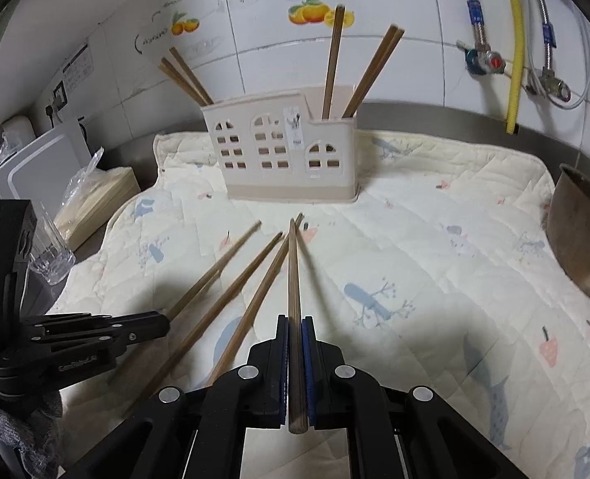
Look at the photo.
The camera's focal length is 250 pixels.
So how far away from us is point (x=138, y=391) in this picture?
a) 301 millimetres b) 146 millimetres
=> b) 146 millimetres
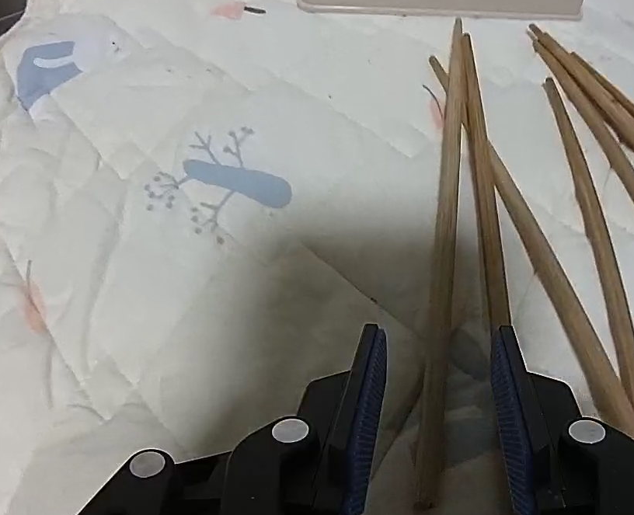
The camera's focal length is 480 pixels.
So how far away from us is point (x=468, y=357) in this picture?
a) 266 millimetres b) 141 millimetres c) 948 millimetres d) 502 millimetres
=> b) 141 millimetres
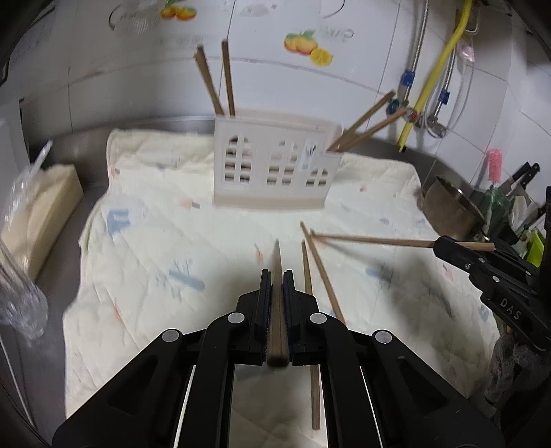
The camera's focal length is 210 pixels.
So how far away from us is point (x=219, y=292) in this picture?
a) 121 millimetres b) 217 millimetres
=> b) 217 millimetres
